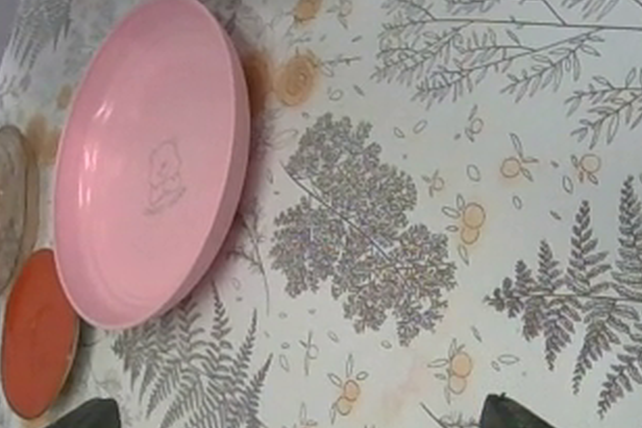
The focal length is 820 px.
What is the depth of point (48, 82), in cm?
64.9
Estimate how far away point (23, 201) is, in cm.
62.9
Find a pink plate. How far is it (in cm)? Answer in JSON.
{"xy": [155, 143], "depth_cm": 50.7}
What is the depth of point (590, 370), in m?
0.29
